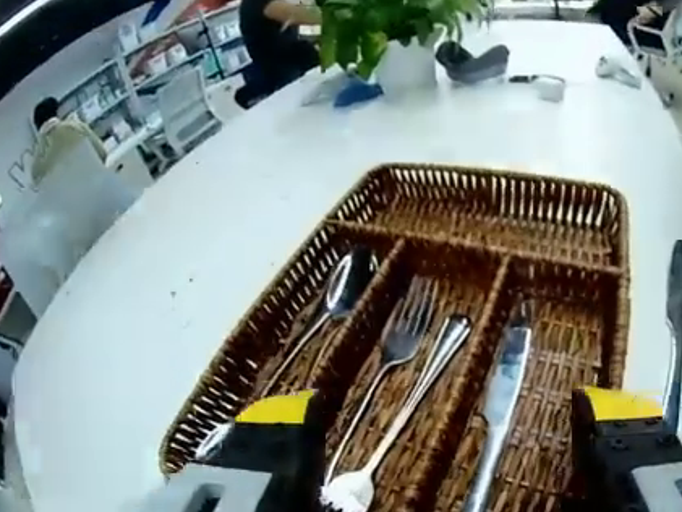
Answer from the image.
**Point x=279, y=67 — depth? Give it in centimetres.**
136.1cm

**Is point x=605, y=36 or point x=639, y=159 the nearer one?**
point x=639, y=159

**How do point x=300, y=75 and point x=396, y=17 compare, which is closer to the camera?**
point x=396, y=17

**Please tell me the depth of point x=622, y=269 as seen from the camera. Give it in centimetres.**
16.3cm

**How much distance separates the camera from point x=311, y=422? Give it in centimetres.**
9.7cm

**Tell me how far it is between point x=279, y=67 and point x=311, y=422. Give it in centimetres.**
156.9cm

**Point x=300, y=75 and point x=605, y=36: distance? Give it in centimetres.**
130.1cm

